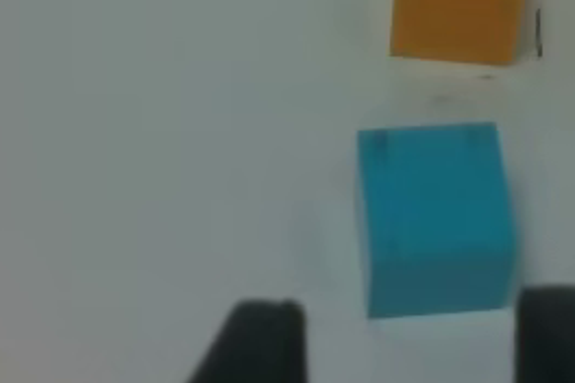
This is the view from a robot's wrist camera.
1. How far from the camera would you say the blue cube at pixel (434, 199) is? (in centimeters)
About 36.0 cm.
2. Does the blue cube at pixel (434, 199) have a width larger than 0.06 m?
No
